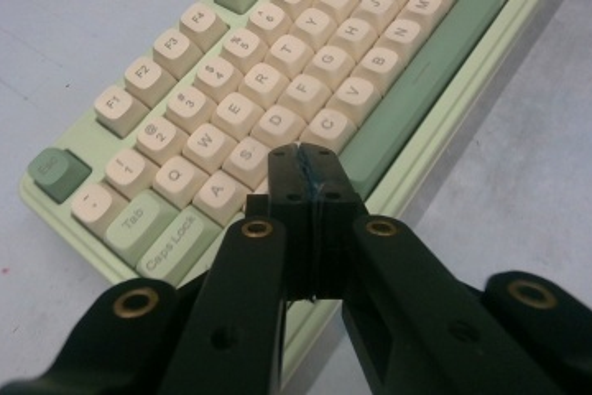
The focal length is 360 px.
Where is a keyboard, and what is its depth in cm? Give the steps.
Position in the image: (201, 106)
Endpoints: (22, 197), (515, 37)
Size in pixels = sqrt((515 - 22)^2 + (197 - 37)^2) = 518 px
True size ≈ 22.9 cm
Depth = focal length * true size / size in pixels = 360 * 22.9 / 518 = 15.9 cm
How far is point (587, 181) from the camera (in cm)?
14.5
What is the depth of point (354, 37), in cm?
15.8
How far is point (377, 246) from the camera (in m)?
0.073
